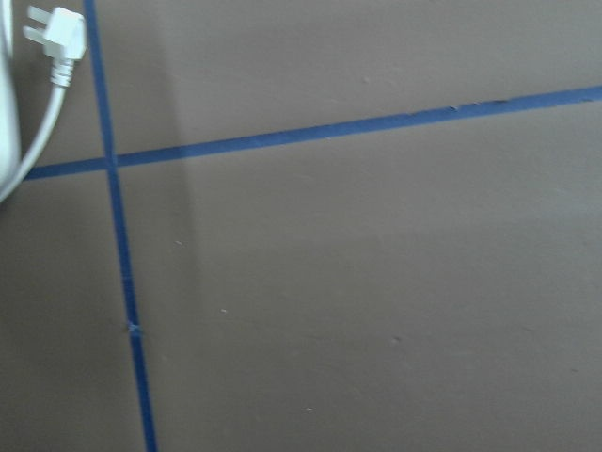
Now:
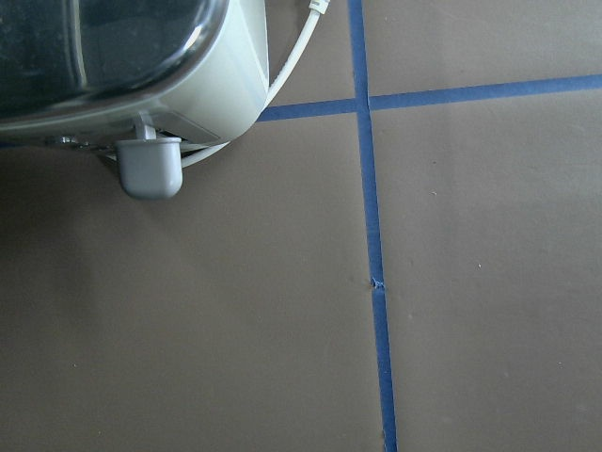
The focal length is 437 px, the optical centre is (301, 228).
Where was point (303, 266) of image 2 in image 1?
[69, 309]
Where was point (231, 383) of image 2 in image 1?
[17, 414]
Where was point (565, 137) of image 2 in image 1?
[295, 186]
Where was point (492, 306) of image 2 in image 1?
[238, 349]
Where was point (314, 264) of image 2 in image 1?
[78, 308]
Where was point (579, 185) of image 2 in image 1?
[313, 231]
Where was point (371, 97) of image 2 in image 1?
[117, 155]
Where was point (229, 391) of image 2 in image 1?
[16, 421]
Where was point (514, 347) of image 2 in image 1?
[261, 390]
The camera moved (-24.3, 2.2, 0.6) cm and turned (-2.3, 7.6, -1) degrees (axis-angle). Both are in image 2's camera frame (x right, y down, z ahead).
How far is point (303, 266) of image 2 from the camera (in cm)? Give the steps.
Match in image 1: (69, 309)
Lens distortion: small
With the camera's turn undone = (69, 309) rotated by (2.3, -7.6, 1) degrees = (-11, 292)
Parallax in x = -11 - 303 = -314 px
Pixels from centre = -11 - 301 = -312 px
Depth = (focal length · move right - pixels from centre · move ahead) / parallax = (437 · (-24.3) - (-312) · 0.6) / (-314) = (-10619.1 - (-187.2)) / (-314) = -10431.9 / (-314) = 33.2 cm
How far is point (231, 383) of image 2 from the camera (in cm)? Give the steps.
Match in image 1: (17, 414)
Lens distortion: small
With the camera's turn undone = (17, 414) rotated by (2.3, -7.6, 1) degrees = (-71, 406)
Parallax in x = -71 - 231 = -302 px
Pixels from centre = -71 - 301 = -372 px
Depth = (focal length · move right - pixels from centre · move ahead) / parallax = (437 · (-24.3) - (-372) · 0.6) / (-302) = (-10619.1 - (-223.2)) / (-302) = -10395.9 / (-302) = 34.4 cm
